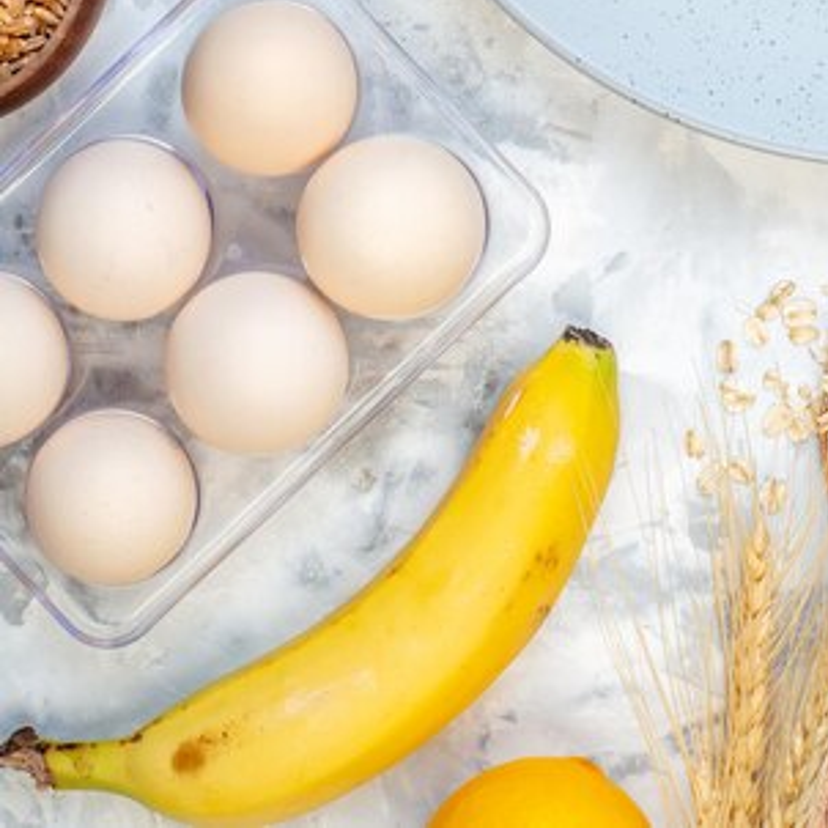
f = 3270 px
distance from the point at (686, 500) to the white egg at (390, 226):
11 centimeters
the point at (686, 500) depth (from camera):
81 centimeters
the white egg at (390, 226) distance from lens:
76 centimeters
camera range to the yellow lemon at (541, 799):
77 centimeters
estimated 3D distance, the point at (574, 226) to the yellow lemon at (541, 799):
14 centimeters
